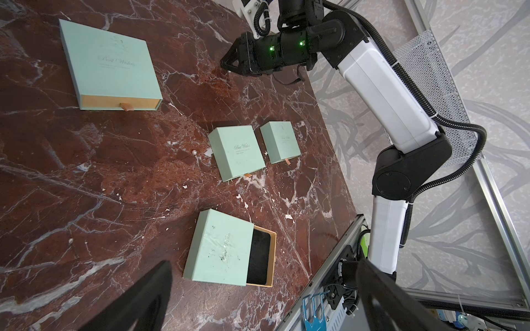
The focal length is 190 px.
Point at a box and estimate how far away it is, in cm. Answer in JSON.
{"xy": [238, 156], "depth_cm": 35.2}
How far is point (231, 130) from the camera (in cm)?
35.9
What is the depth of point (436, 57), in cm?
53.7
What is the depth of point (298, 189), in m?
0.519
